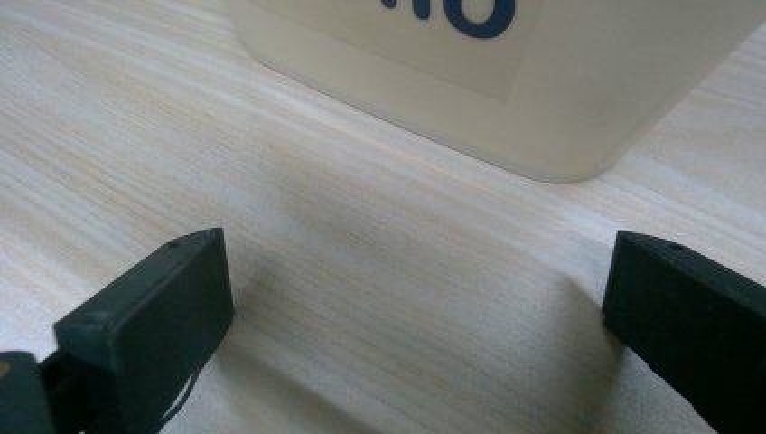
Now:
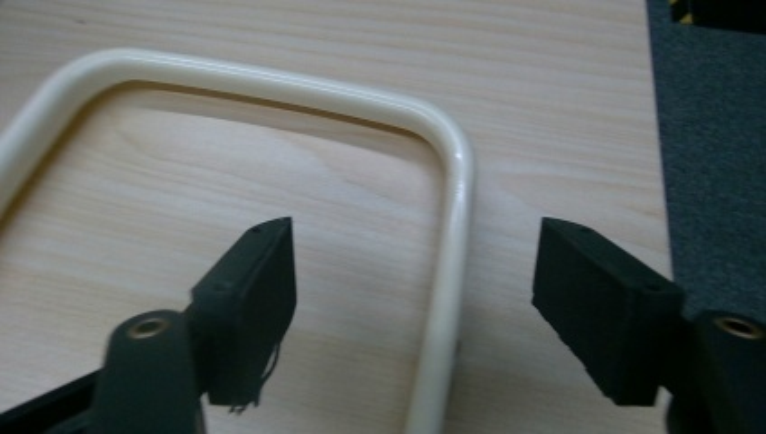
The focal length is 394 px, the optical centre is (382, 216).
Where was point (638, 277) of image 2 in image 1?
on the gripper
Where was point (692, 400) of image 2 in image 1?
on the gripper
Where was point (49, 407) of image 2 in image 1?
on the gripper
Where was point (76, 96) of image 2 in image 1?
out of view
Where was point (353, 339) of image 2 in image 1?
out of view
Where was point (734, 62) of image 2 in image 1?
out of view
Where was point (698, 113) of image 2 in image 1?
out of view
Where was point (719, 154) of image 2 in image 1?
out of view
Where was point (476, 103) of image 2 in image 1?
out of view
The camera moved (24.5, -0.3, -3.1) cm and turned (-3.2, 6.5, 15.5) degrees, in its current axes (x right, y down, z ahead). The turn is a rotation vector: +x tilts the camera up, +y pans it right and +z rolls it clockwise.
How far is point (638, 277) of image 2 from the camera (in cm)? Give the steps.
Same point in image 1: it moves with the camera, so can't triangulate
Estimated depth ≈ 7.0 cm
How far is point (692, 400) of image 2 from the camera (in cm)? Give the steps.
Same point in image 1: it moves with the camera, so can't triangulate
Estimated depth ≈ 6.1 cm
